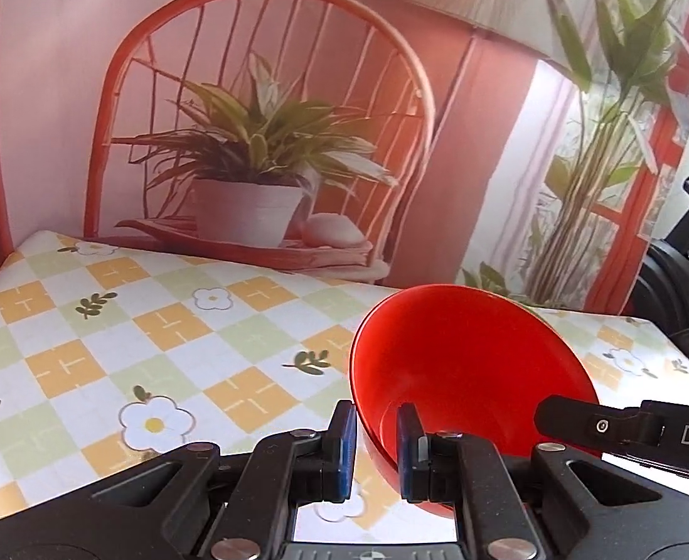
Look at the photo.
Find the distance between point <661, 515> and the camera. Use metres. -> It's about 0.056 m away.
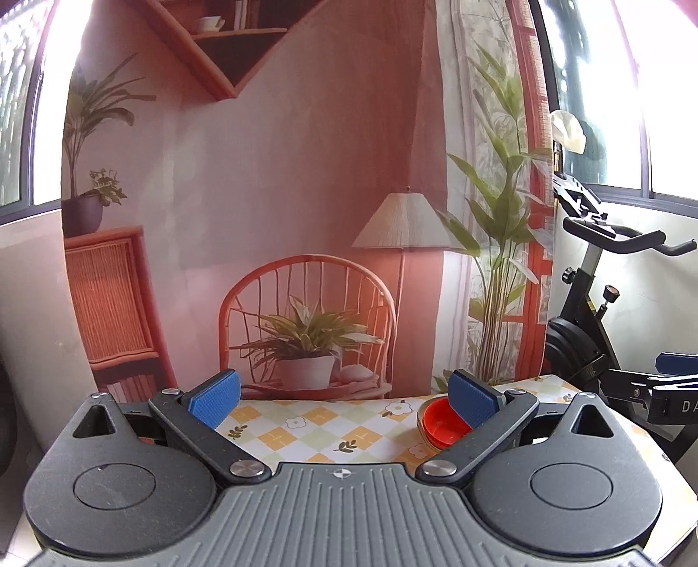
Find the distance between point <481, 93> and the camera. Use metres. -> It's about 0.657 m away.
